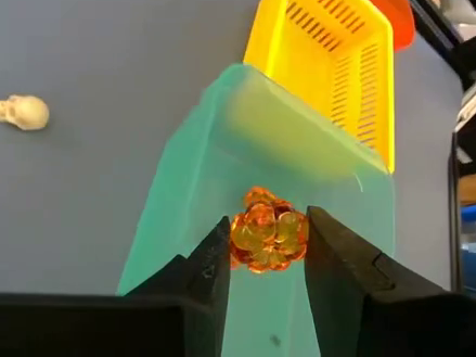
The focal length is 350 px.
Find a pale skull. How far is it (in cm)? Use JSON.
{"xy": [23, 111], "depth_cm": 15.5}
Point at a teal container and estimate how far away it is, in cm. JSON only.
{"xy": [252, 140], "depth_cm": 21.7}
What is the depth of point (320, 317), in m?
0.073
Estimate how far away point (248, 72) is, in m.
0.165
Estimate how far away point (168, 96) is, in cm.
21.6
